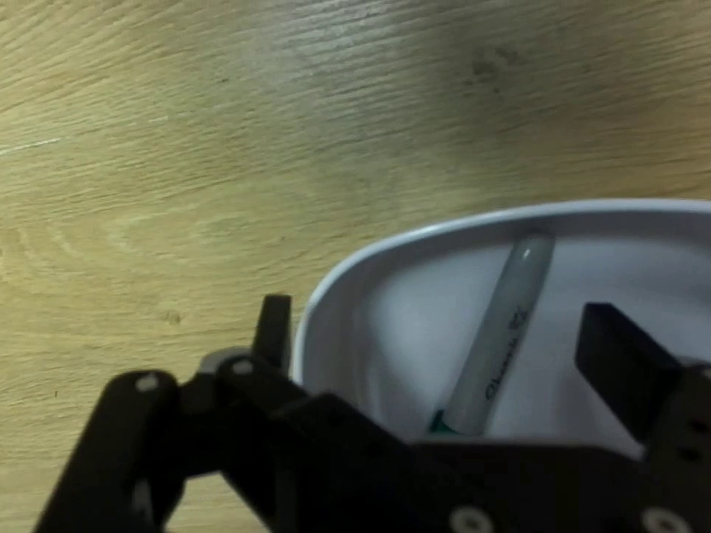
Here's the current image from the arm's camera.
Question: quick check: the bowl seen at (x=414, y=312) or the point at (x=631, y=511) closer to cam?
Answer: the point at (x=631, y=511)

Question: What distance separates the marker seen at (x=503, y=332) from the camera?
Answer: 0.225m

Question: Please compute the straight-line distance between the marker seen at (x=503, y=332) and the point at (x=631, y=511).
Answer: 0.152m

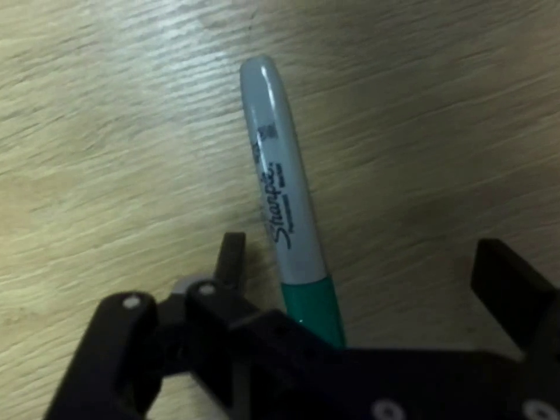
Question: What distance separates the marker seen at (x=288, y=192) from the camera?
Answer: 0.162m

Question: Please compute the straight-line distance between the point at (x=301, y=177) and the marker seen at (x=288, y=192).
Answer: 0.008m

